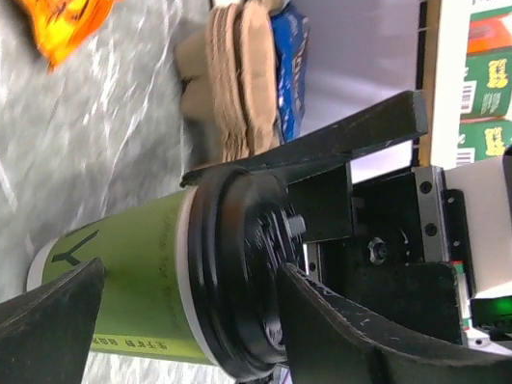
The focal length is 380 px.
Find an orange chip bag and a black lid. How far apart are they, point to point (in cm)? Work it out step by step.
Orange chip bag: at (66, 16), depth ≈ 18.6 cm
Black lid: at (246, 229), depth ≈ 13.2 cm
Gap across the image ≈ 13.4 cm
Depth gap = 18.6 - 13.2 = 5.4 cm
Straight-line distance = √(gap across the image² + depth gap²) = √(13.4² + 5.4²) = 14.4 cm
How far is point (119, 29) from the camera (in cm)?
25.6
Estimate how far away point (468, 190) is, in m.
0.169
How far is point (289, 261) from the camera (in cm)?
15.3
